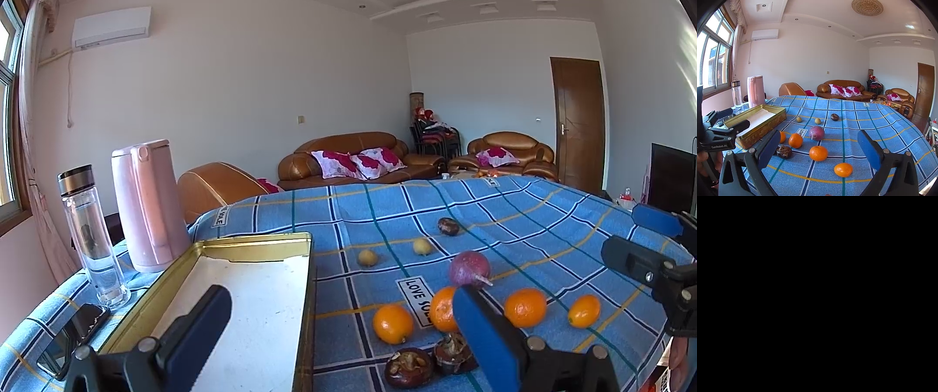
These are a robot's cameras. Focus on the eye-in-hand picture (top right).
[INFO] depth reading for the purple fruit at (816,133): 0.28 meters.
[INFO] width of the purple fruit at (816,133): 0.05 meters.
